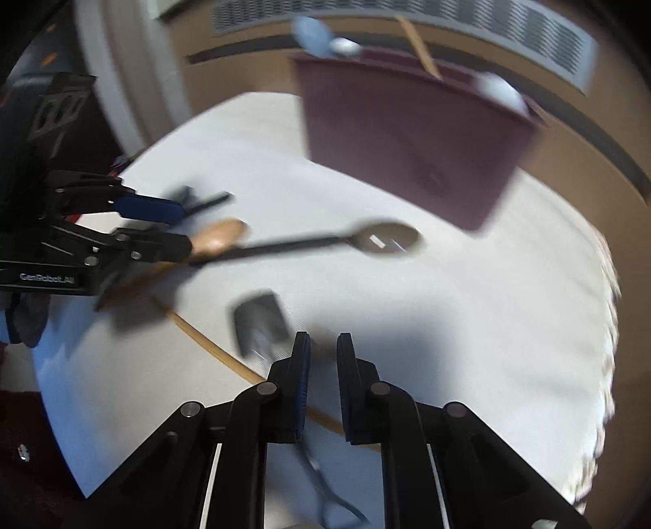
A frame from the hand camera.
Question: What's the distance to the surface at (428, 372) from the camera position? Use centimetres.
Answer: 12.0

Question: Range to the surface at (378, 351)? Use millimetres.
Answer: 129

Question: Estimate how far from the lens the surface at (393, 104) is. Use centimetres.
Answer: 12.8

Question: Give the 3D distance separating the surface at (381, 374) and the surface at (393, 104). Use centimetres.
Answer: 16.1

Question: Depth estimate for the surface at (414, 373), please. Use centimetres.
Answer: 12.1

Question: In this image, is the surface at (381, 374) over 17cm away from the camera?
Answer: nope

